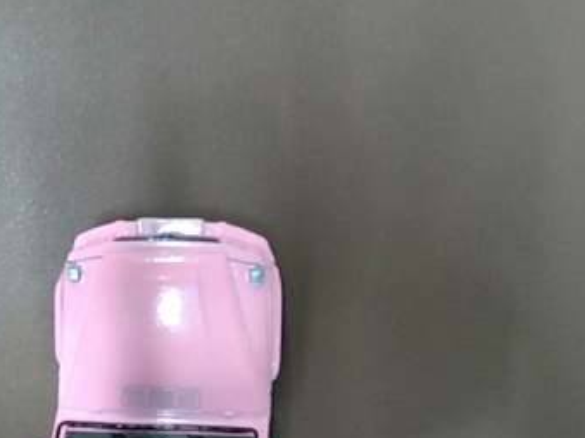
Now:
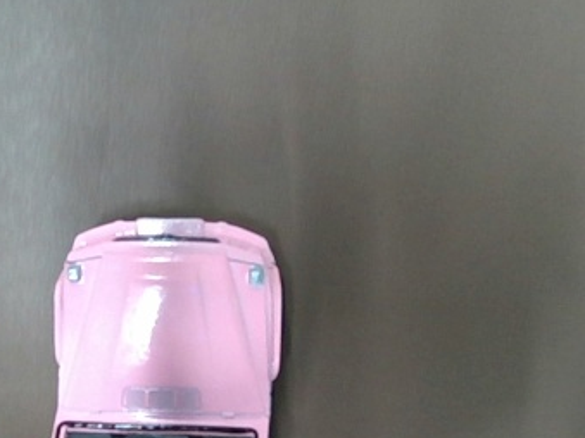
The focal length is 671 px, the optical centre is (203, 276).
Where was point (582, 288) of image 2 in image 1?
[536, 432]
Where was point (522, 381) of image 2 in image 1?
out of view
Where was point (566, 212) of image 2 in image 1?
[522, 363]
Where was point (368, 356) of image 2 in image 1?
out of view
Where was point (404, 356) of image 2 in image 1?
out of view
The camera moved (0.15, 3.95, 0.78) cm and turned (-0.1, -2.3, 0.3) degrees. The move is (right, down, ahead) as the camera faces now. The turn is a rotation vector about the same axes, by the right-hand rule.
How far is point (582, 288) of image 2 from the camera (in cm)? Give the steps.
Match in image 1: (536, 432)
Lens distortion: small
Without the rotation = (536, 432) rotated by (0.1, 2.3, -0.3) degrees = (571, 432)
Disparity in y = 432 - 288 = 144 px
Pixels from centre = 432 - 276 = 156 px
Depth = (focal length * move down - pixels from centre * move ahead) / disparity = (671 * 3.95 - 156 * 0.78) / 144 = (2650.45 - 121.68) / 144 = 2528.77 / 144 = 17.6 cm
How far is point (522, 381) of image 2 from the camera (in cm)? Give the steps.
Match in image 1: out of view, so can't triangulate
Depth by eye ~ 17.7 cm
